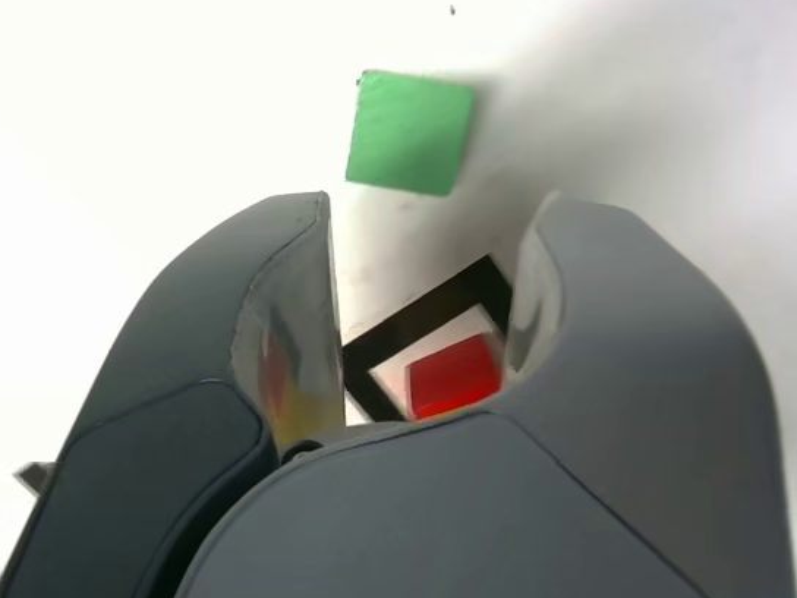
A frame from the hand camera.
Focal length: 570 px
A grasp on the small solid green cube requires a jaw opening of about 3.9 cm.
